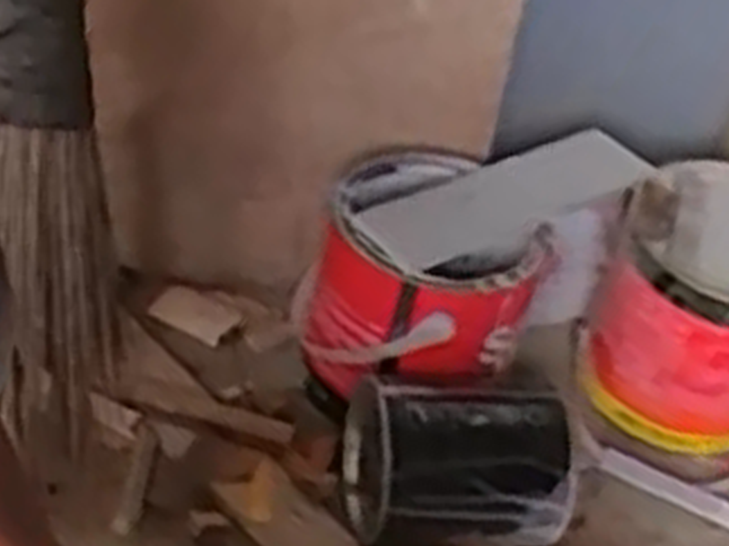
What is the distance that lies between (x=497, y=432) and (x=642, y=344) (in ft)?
0.60

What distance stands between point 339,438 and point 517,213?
20.2 cm

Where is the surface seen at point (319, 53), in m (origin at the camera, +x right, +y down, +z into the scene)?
(-0.033, -0.159, 1.039)

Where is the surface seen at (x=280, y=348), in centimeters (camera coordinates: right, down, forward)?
(-6.2, 5.6, 107.0)

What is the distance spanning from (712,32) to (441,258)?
0.938 feet

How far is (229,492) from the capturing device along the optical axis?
94.7 cm

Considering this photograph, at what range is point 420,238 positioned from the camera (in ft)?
3.39

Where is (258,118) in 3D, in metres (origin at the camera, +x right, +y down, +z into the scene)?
(-0.079, -0.115, 1.070)

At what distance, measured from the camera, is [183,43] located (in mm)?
1050

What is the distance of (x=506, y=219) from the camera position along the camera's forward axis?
1.02 metres

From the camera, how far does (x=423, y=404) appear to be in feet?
2.98

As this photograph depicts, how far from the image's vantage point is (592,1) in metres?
1.22

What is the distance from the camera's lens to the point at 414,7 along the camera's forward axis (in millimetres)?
1003

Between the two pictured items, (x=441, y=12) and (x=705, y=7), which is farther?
(x=705, y=7)

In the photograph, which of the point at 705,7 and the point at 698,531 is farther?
the point at 705,7

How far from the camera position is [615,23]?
47.20 inches

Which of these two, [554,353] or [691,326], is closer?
[691,326]

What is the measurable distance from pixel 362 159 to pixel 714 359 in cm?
28.3

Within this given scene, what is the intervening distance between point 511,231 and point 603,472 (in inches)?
7.15

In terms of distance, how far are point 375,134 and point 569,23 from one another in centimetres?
28.1

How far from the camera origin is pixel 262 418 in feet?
3.23
